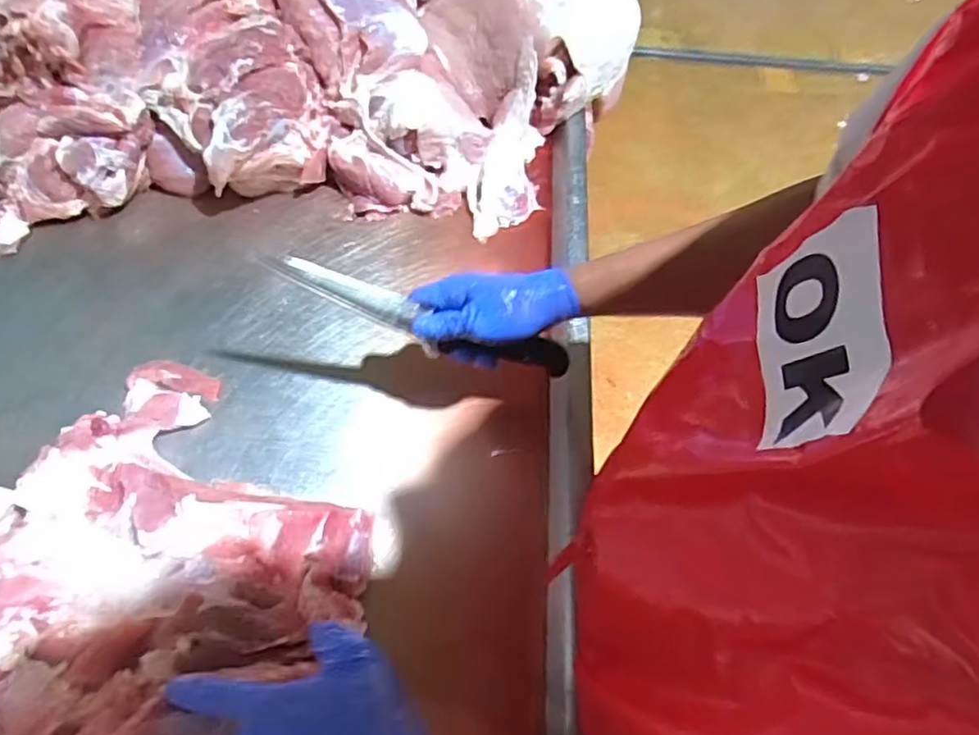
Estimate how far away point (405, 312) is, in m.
0.550
